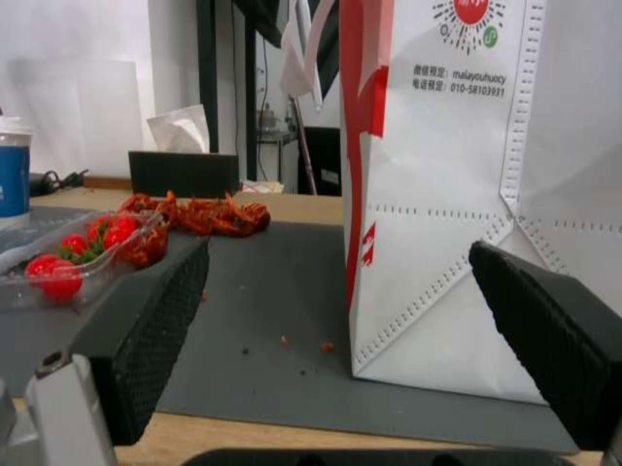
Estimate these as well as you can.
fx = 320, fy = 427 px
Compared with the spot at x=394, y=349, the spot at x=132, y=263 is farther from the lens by 0.159 meters.
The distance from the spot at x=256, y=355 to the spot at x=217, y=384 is 0.038 meters.
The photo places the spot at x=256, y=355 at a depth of 0.258 meters.
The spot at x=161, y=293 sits 0.089 meters from the camera.
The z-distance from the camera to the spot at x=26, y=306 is 0.308 meters.
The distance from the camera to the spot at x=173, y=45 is 0.865 meters.
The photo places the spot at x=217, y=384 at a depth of 0.230 meters.
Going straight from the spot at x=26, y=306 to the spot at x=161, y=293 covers 0.327 meters.
